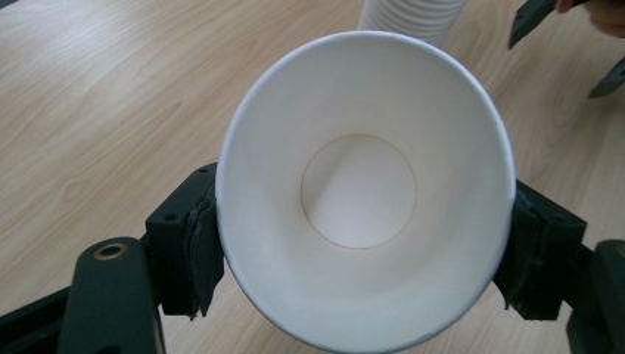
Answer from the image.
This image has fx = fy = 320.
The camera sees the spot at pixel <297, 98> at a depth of 4 inches.
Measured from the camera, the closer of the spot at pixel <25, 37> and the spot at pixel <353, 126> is the spot at pixel <353, 126>.
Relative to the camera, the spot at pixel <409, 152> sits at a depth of 5 inches.
